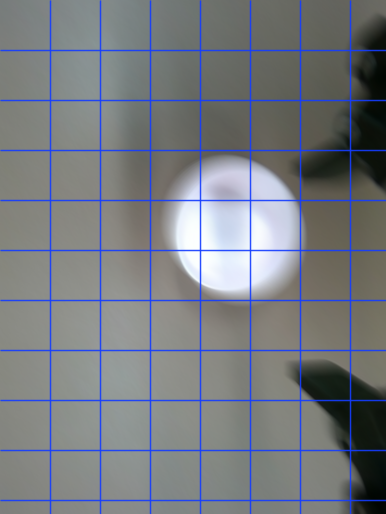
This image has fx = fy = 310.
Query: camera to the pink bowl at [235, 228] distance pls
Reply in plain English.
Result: Maybe 0.305 meters.
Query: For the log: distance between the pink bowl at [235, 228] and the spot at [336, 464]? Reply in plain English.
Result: Around 0.270 meters.
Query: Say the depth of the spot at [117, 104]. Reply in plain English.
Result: 0.291 meters or so.
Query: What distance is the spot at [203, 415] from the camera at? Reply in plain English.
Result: About 0.299 meters.
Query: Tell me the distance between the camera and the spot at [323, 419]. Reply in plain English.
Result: Depth: 0.322 meters.
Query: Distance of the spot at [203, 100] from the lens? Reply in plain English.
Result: It's 0.306 meters away.
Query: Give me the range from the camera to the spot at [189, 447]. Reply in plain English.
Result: Around 0.296 meters.
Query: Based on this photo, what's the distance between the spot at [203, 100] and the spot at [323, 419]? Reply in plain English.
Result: Estimated: 0.349 meters.
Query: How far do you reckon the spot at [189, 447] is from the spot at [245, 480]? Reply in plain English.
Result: Straight line: 0.069 meters.
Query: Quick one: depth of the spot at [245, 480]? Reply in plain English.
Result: Around 0.306 meters.
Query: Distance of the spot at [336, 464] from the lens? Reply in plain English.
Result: It's about 0.324 meters away.
